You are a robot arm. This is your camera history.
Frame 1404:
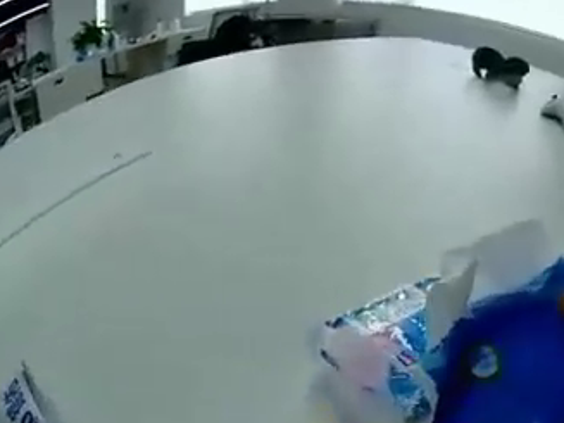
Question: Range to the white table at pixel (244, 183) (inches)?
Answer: roughly 13.1 inches

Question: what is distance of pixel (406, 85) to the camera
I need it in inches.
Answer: roughly 25.4 inches

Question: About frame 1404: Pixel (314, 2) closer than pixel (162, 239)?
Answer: nope

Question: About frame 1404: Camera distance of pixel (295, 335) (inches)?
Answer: roughly 7.3 inches

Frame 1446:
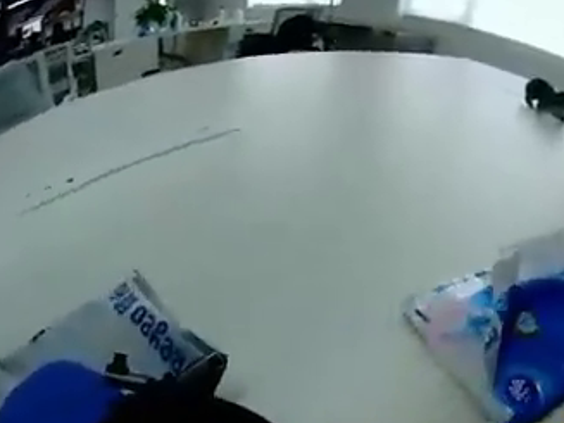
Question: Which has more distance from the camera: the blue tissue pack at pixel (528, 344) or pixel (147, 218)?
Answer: pixel (147, 218)

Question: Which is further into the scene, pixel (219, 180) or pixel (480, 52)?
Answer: pixel (480, 52)

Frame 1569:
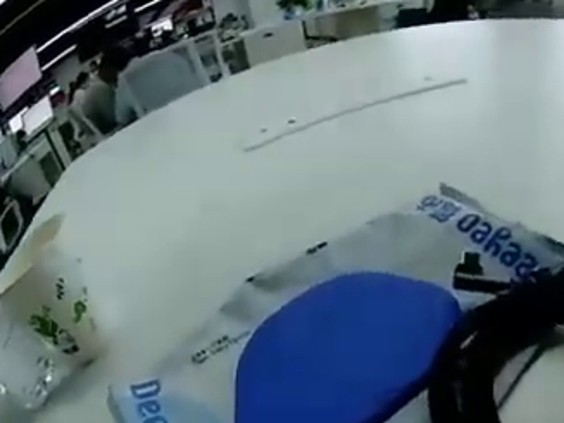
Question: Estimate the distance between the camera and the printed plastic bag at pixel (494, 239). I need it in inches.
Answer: roughly 6.0 inches

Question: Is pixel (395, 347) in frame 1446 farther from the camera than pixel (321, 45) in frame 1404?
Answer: nope

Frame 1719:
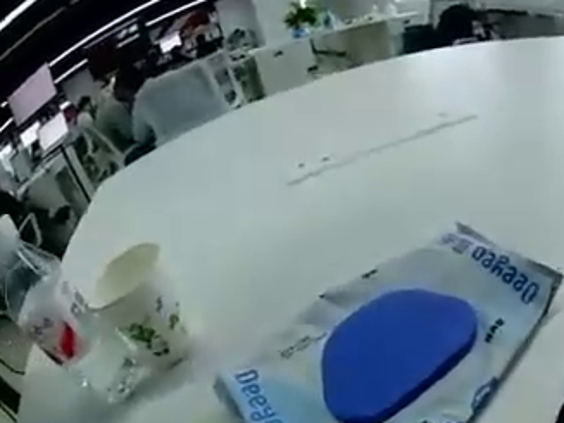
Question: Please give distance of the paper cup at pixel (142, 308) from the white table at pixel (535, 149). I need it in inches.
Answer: roughly 17.4 inches

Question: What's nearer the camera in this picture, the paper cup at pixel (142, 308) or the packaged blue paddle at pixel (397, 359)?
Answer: the packaged blue paddle

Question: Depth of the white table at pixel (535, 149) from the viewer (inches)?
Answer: roughly 14.2 inches

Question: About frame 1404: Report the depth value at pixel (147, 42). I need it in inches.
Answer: roughly 111.4 inches

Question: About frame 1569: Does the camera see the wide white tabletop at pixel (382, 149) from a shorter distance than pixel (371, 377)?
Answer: nope

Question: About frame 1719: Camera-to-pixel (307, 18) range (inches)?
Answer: roughly 127.1 inches

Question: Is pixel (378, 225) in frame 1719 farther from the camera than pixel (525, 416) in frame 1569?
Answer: yep

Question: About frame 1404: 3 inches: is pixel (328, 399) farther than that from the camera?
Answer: yep

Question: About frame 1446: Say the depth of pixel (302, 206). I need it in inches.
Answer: roughly 12.6 inches

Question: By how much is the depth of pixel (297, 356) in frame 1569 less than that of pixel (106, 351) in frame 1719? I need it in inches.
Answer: 4.3 inches

